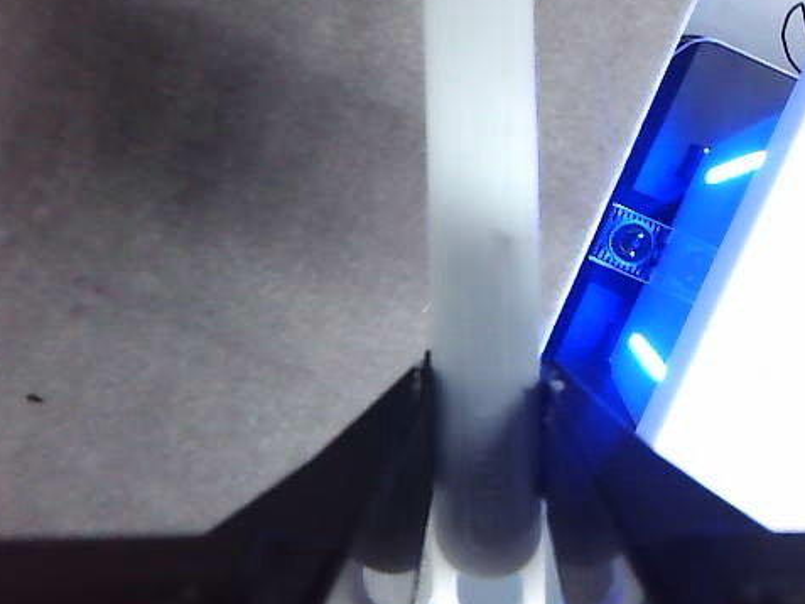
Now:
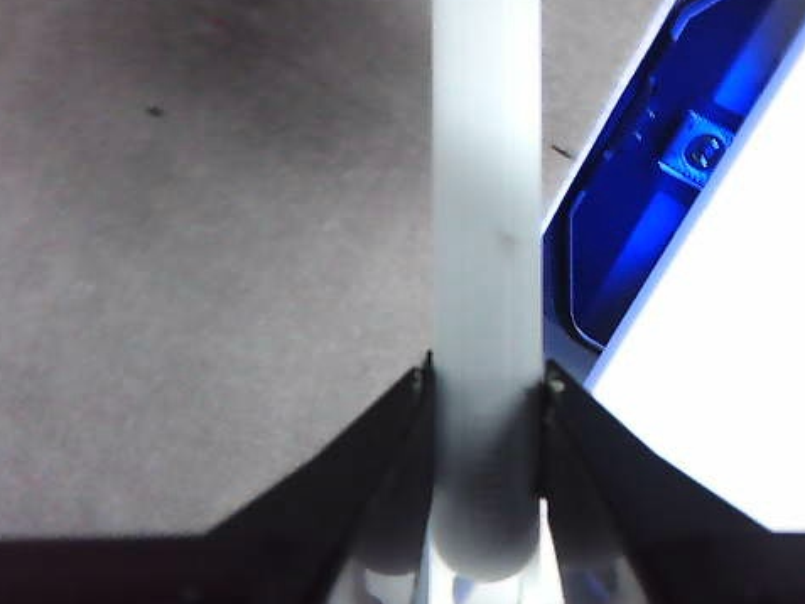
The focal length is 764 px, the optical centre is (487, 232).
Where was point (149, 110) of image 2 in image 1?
[26, 398]
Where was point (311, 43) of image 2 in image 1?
[209, 302]
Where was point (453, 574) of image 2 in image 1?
moved
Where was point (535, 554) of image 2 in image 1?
moved
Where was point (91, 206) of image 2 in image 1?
out of view
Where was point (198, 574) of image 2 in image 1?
on the gripper
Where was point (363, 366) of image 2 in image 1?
out of view
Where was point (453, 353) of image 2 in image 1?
moved
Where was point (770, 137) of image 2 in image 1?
[716, 351]
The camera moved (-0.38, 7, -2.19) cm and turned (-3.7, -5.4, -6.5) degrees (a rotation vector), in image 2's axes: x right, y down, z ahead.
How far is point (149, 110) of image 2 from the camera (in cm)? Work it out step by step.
Same point in image 1: (26, 398)
Lens distortion: small
With the camera's turn undone = (26, 398) rotated by (3.7, 5.4, 6.5) degrees = (111, 294)
Disparity in y = 294 - 110 = 184 px
Pixels from centre = 294 - 232 = 62 px
Depth = (focal length * move down - pixels from centre * move ahead) / disparity = (764 * 7 - 62 * (-2.19)) / 184 = (5348 - (-135.78)) / 184 = 5483.78 / 184 = 29.8 cm
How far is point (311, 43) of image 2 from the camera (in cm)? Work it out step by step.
Same point in image 1: (209, 302)
Lens distortion: small
With the camera's turn undone = (209, 302) rotated by (3.7, 5.4, 6.5) degrees = (285, 224)
Disparity in y = 224 - 43 = 181 px
Pixels from centre = 224 - 232 = -8 px
Depth = (focal length * move down - pixels from centre * move ahead) / disparity = (764 * 7 - (-8) * (-2.19)) / 181 = (5348 - 17.52) / 181 = 5330.48 / 181 = 29.5 cm
